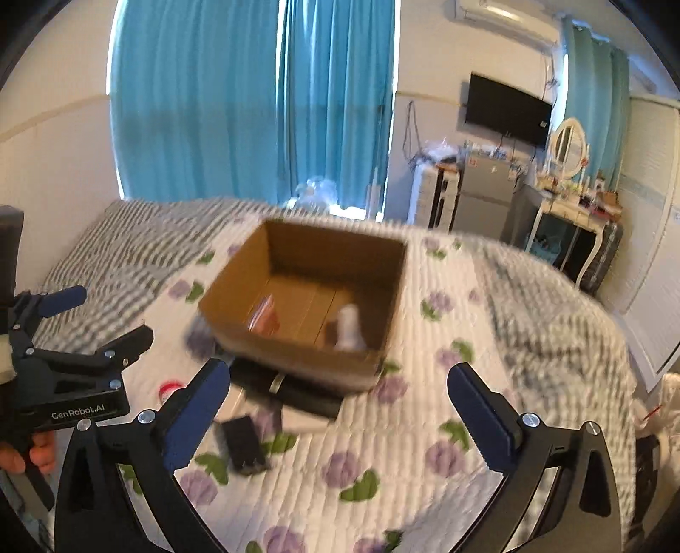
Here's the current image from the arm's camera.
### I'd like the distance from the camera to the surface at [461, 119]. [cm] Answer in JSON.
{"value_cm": 158.2}

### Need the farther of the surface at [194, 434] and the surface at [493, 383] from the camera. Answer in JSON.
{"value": "surface at [493, 383]"}

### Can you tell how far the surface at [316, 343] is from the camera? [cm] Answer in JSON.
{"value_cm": 37.1}

